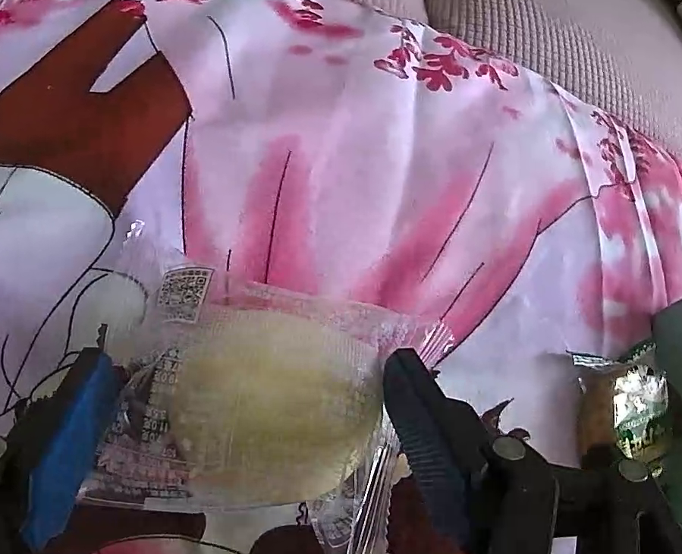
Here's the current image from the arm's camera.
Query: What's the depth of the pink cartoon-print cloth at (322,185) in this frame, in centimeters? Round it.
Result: About 17 cm from the camera.
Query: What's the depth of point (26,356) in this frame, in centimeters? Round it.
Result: About 11 cm from the camera.
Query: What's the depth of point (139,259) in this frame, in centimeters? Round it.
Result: About 14 cm from the camera.
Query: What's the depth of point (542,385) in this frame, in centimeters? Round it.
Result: About 18 cm from the camera.
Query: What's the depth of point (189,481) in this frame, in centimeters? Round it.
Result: About 10 cm from the camera.
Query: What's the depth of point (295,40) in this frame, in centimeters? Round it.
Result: About 21 cm from the camera.
